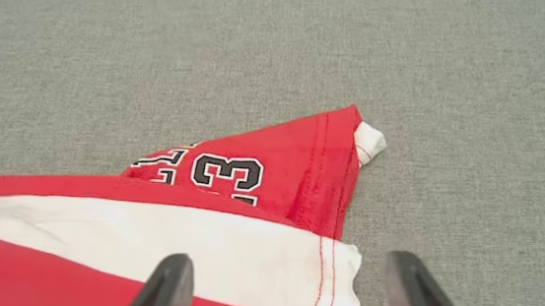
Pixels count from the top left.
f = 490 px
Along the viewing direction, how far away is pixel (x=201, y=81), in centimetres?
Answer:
The camera is 28.9 centimetres from pixel (x=201, y=81).
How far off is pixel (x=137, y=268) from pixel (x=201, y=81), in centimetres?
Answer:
approx 13.2 centimetres
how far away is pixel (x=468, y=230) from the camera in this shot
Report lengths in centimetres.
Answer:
Roughly 22.9 centimetres from the viewpoint.
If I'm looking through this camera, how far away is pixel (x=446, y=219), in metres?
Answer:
Its depth is about 0.232 metres.
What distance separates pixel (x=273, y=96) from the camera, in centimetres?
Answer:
Close to 28.0 centimetres.
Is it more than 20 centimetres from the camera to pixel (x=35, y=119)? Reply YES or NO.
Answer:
YES
